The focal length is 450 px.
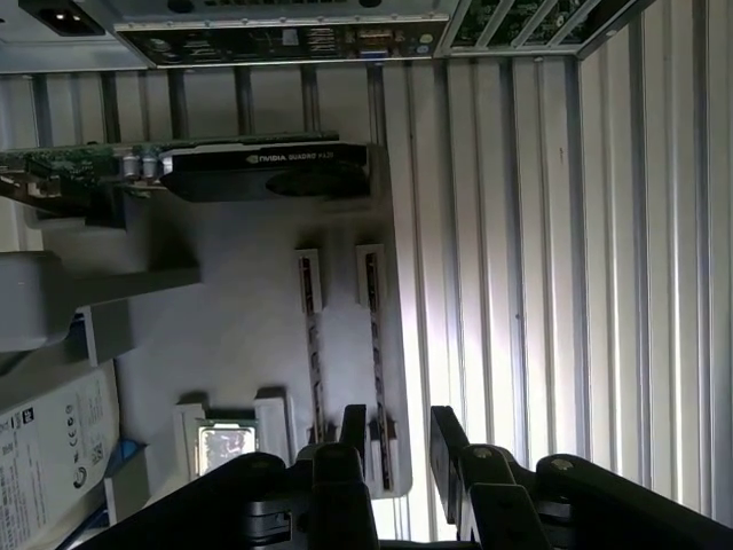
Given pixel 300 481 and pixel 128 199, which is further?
pixel 128 199

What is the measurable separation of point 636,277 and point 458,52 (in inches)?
6.87

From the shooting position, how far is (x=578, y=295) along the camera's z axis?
0.918ft

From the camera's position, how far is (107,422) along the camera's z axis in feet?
0.829

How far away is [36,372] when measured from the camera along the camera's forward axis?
0.671 ft

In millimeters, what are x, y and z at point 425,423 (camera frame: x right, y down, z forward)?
(36, 90, 283)

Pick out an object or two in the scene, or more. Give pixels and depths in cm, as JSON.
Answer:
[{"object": "ram", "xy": [377, 379], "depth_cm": 27.5}, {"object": "hard drive", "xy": [46, 440], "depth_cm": 20.7}, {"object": "gray tray", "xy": [230, 332], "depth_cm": 27.0}, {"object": "graphics card", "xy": [265, 172], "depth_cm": 19.4}, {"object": "processor", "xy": [226, 445], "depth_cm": 26.3}]

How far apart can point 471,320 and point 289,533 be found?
0.640ft

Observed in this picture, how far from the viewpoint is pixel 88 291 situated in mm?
155

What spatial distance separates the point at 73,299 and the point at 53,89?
0.604 feet

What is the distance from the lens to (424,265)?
27.4 cm

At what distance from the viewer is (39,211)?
0.222 meters

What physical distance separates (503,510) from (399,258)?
0.196 meters

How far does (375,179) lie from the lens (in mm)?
267

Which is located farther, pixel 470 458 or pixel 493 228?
pixel 493 228

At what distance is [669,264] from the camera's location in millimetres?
281

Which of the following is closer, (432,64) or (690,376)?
(432,64)

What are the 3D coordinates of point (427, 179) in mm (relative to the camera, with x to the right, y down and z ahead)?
(36, -60, 270)
